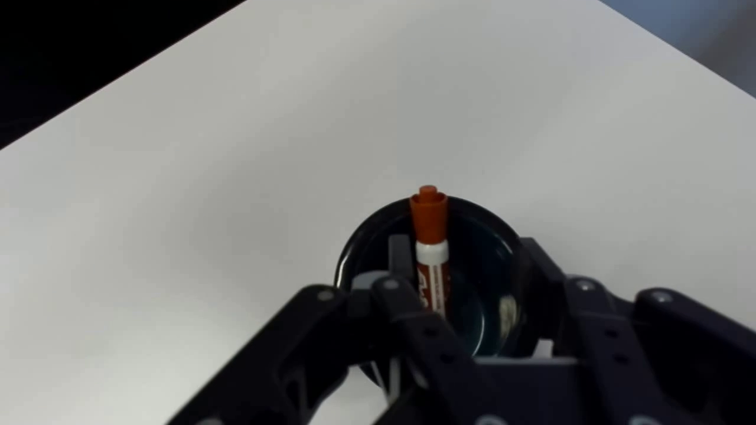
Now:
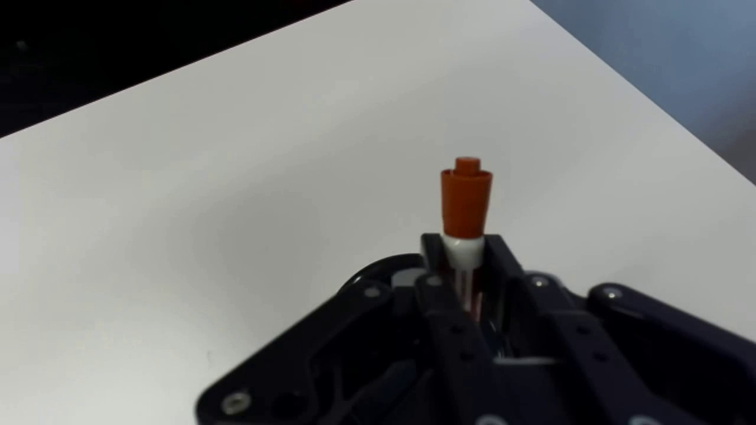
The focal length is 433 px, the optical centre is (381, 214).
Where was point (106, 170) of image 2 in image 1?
[88, 186]
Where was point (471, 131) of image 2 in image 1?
[460, 85]
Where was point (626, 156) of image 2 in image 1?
[619, 85]
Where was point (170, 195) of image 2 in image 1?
[162, 201]
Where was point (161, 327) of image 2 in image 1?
[183, 338]
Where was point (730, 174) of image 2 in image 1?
[724, 88]
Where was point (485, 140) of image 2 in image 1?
[476, 92]
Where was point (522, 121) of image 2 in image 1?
[510, 65]
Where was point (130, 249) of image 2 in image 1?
[133, 265]
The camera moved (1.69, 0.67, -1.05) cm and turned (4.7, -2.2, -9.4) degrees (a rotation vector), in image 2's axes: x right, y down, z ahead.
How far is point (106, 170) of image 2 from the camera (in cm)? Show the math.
Same point in image 1: (88, 186)
Lens distortion: small
Corrected for the turn = (88, 186) rotated by (-4.7, 2.2, 9.4) degrees = (119, 177)
Shift in x = 119 - 106 = 13 px
Pixels from centre = 119 - 381 = -262 px
Depth = (focal length * move right - pixels from centre * move ahead) / shift = (433 * 1.69 - (-262) * (-1.05)) / 13 = (731.77 - 275.1) / 13 = 456.67 / 13 = 35.1 cm
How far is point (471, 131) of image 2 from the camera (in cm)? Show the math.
Same point in image 1: (460, 85)
Lens distortion: small
Corrected for the turn = (460, 85) rotated by (-4.7, 2.2, 9.4) degrees = (493, 137)
Shift in x = 493 - 471 = 22 px
Pixels from centre = 493 - 381 = 112 px
Depth = (focal length * move right - pixels from centre * move ahead) / shift = (433 * 1.69 - 112 * (-1.05)) / 22 = (731.77 - (-117.6)) / 22 = 849.37 / 22 = 38.6 cm
